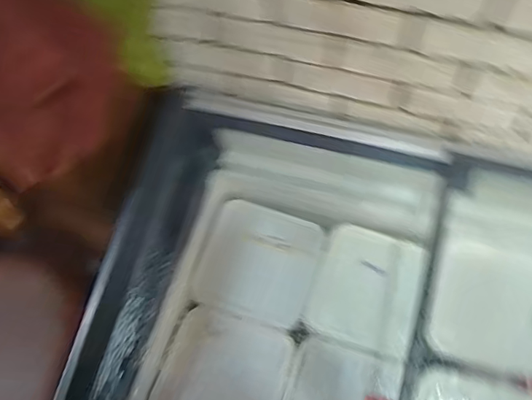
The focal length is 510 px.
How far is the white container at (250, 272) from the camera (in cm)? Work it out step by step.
Endpoints: (205, 248), (312, 282)
Actual size ≈ 22.5 cm
Size in pixels = √((312 − 205)² + (282 − 248)²) = 112 px
Depth = focal length × actual size ÷ size in pixels = 510 × 22.5 ÷ 112 = 102.5 cm
